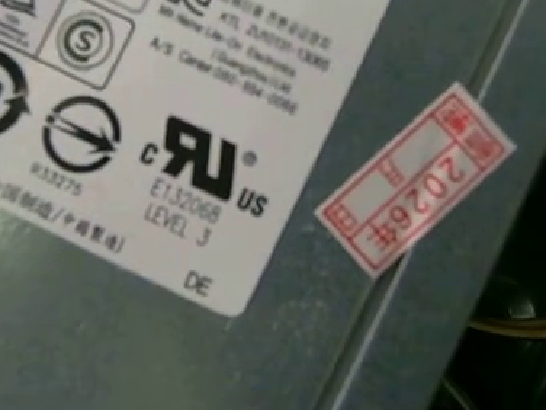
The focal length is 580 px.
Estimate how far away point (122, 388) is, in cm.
4.3
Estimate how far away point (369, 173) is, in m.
0.044
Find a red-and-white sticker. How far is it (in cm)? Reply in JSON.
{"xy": [414, 179], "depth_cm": 4.4}
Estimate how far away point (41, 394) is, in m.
0.043
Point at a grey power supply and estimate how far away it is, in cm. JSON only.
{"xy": [478, 2], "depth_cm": 4.5}
